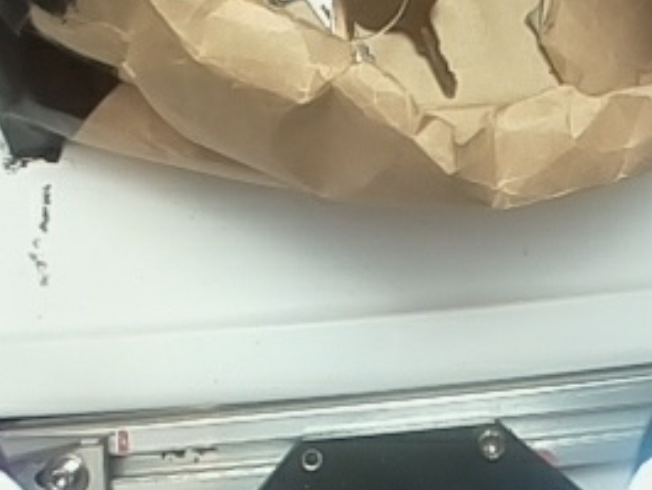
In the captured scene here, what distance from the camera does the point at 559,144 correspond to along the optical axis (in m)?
0.203

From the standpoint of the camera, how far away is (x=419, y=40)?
1.013 ft

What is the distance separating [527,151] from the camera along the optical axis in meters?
0.202

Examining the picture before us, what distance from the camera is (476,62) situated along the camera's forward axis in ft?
1.019

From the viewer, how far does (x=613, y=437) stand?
34.4cm

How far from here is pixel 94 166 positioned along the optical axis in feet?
1.087

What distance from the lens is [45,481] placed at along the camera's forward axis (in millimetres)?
338

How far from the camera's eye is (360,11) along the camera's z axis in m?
0.305

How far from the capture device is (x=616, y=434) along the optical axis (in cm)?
34.4
